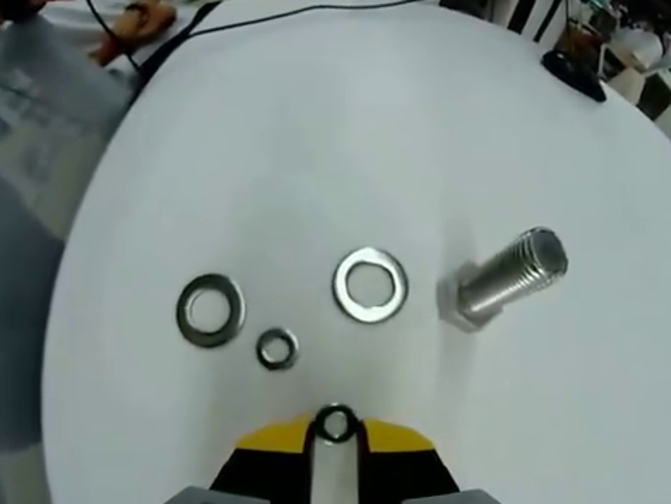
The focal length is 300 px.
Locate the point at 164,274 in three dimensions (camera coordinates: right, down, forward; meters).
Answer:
(-0.088, 0.009, 0.136)

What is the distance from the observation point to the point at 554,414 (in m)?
0.114

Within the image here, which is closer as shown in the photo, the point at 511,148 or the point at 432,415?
the point at 432,415

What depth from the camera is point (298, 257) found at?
5.56 inches

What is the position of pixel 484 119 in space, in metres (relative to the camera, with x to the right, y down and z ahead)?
(0.110, -0.102, 0.188)

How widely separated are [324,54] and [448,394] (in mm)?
254

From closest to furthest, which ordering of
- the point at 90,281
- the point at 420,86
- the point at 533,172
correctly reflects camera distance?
the point at 90,281 → the point at 533,172 → the point at 420,86

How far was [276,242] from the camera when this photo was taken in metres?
0.144

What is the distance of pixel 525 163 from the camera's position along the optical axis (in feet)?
0.574

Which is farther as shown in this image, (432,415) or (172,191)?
(172,191)

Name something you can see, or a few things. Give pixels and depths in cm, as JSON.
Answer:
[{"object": "held small washer", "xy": [339, 424], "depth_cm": 11.3}]

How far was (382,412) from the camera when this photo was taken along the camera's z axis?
4.55 inches

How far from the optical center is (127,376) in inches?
4.56

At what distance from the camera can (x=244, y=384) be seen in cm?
11.8

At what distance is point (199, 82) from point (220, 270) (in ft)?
0.554

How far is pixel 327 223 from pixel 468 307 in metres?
0.077

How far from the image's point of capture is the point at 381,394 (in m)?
0.119

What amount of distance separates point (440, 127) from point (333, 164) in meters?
0.080
